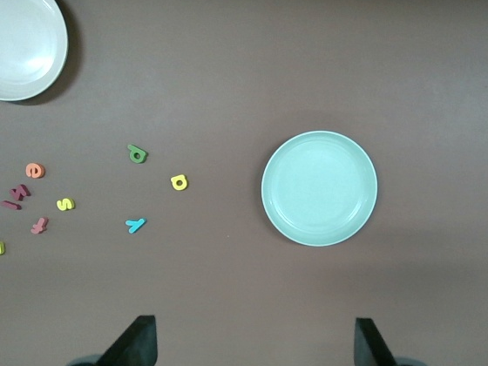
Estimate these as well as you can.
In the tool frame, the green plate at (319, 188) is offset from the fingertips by 0.08 metres right, 0.03 metres up and 0.44 metres forward.
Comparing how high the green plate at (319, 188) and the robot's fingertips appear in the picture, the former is higher.
